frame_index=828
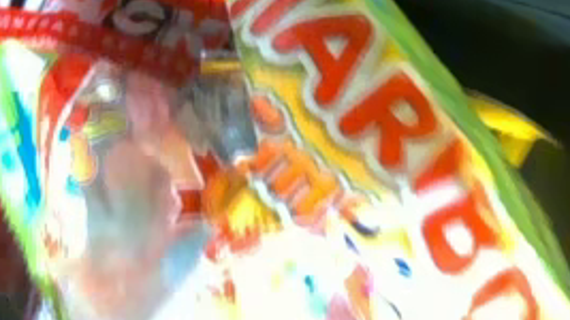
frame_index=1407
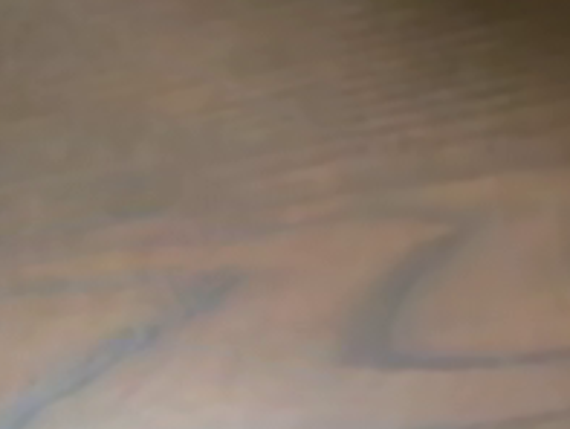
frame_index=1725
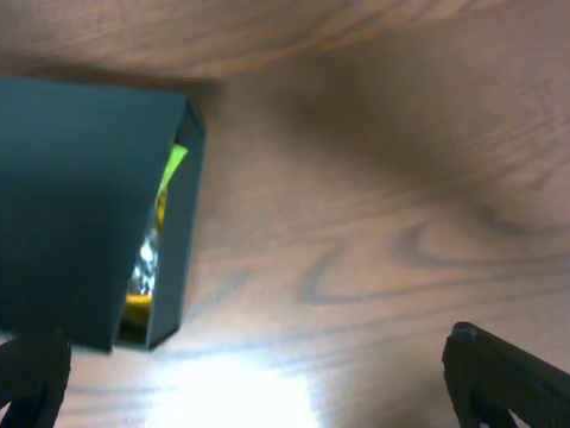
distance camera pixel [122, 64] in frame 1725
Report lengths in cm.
35.9 centimetres
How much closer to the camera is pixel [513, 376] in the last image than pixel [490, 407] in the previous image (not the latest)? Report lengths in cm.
25.4 centimetres
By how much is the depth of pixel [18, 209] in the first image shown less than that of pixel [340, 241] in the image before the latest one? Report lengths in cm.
15.8 centimetres
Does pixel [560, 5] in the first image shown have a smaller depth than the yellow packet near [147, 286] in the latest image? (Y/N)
Y
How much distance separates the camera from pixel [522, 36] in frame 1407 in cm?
34.3 centimetres
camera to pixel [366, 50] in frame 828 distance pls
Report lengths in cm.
12.8 centimetres
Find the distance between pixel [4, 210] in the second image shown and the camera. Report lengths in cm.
34.1 centimetres
